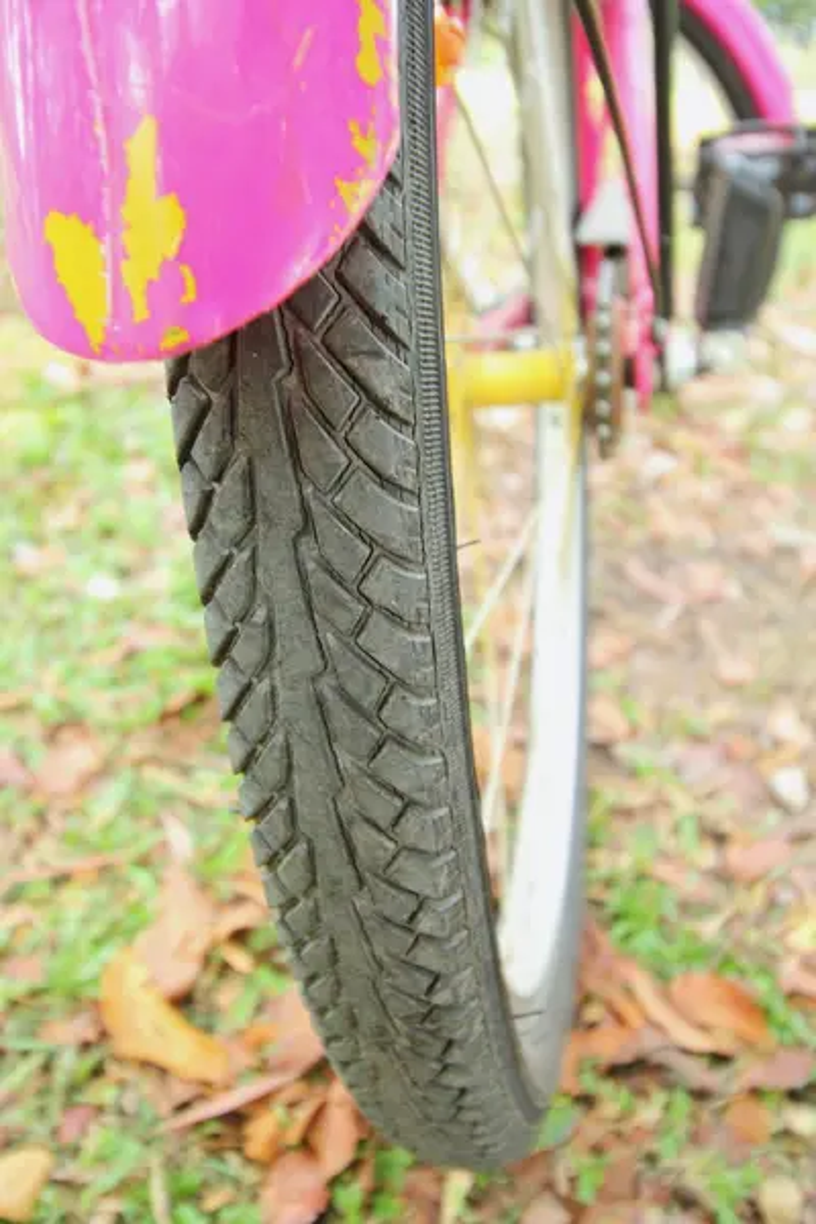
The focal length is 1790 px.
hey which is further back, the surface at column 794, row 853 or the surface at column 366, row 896 surface at column 794, row 853
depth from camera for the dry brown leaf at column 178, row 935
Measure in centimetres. 82.3
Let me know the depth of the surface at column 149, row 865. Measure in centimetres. 86.4
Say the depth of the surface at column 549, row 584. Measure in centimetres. 89.0
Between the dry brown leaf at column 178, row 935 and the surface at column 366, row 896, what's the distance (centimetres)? 25.3
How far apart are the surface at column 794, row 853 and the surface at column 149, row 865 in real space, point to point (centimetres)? 31.2
